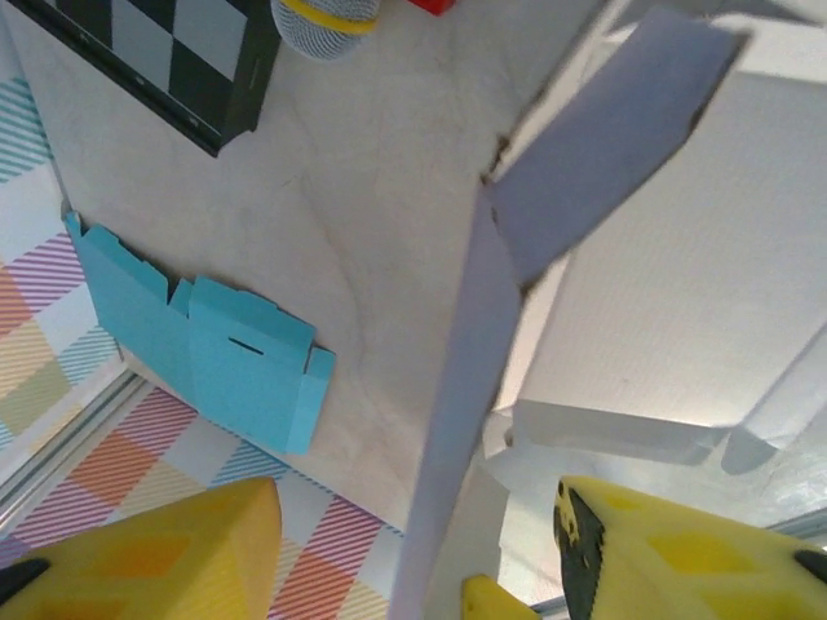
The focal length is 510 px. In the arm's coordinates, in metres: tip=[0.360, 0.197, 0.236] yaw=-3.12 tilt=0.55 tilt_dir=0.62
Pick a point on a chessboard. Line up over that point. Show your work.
Chessboard: at (197, 58)
Going straight down, the gripper lands at: (624, 92)
Gap right in the image ≈ -0.221 m
Gap up in the image ≈ 0.003 m
Image right, in the arm's axes = (cos(yaw), sin(yaw)) = (cos(-3.12), sin(-3.12)) = (-1.000, -0.022)
Image up, in the arm's axes = (-sin(yaw), cos(yaw)) = (0.022, -1.000)
Move = gap right · image right + gap up · image up = -0.221 · (-1.000, -0.022) + 0.003 · (0.022, -1.000) = (0.221, 0.002) m
Goal = tip + move = (0.360, 0.197) + (0.221, 0.002) = (0.581, 0.199) m
Length of the move = √(0.221² + 0.002²) = 0.221 m
Lined up already (within 0.02 m)? 0.221 ≥ 0.02, so no
